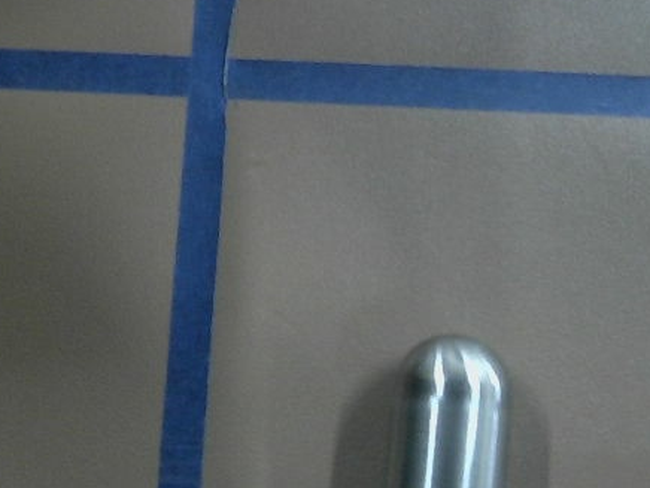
The distance from the camera to pixel x=374, y=203 is 16 centimetres.
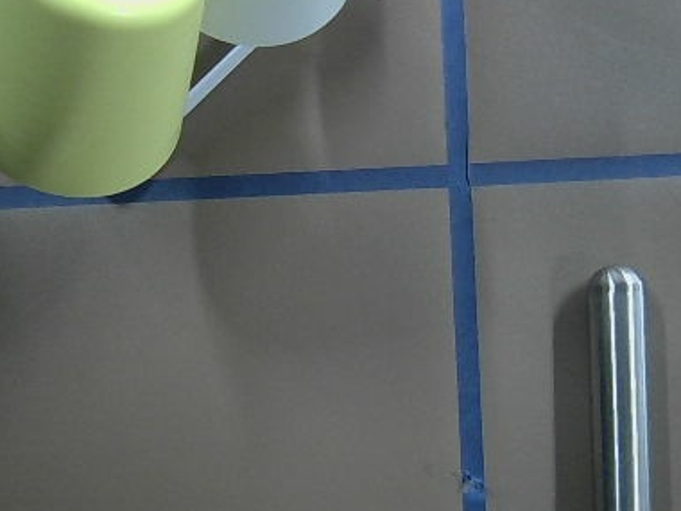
The distance from the camera to pixel x=357, y=445 is 35 centimetres.
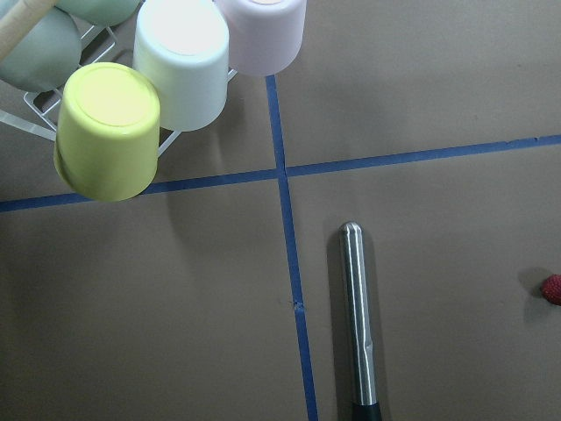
The distance from the camera to pixel x=379, y=266 is 41 centimetres.
